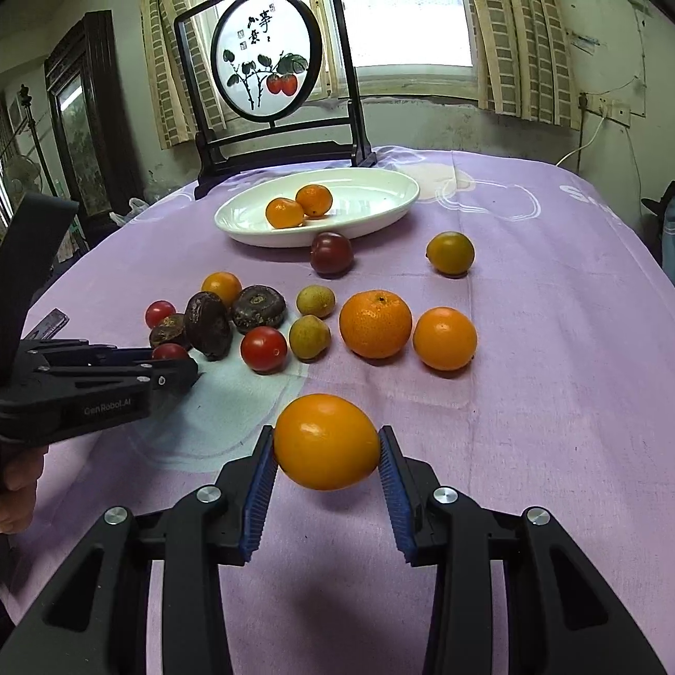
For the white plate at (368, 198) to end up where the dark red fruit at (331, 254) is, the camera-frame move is 52 millimeters to the left, 127 millimeters down and 133 millimeters back.
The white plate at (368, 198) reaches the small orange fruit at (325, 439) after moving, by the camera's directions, 55 millimeters to the left, 239 millimeters down and 296 millimeters back.
